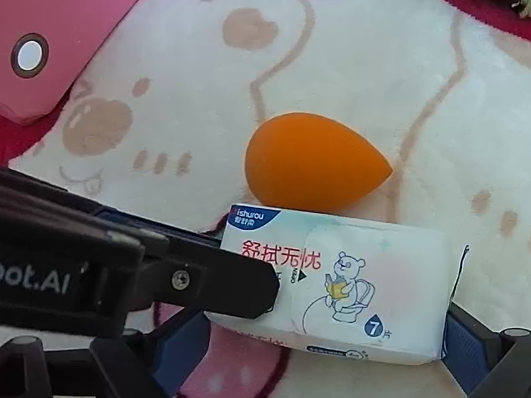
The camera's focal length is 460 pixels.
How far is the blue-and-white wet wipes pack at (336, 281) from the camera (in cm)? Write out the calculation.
Real size ~ 4.2 cm
Endpoints: (325, 353), (347, 218)
Size in the image = sqrt((347 - 325)**2 + (353 - 218)**2) = 137 px
Distance from the camera = focal length * real size / size in the image = 460 * 4.2 / 137 = 14.1 cm
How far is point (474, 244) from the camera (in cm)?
16.8
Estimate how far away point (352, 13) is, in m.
0.225
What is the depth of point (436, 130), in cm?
18.9
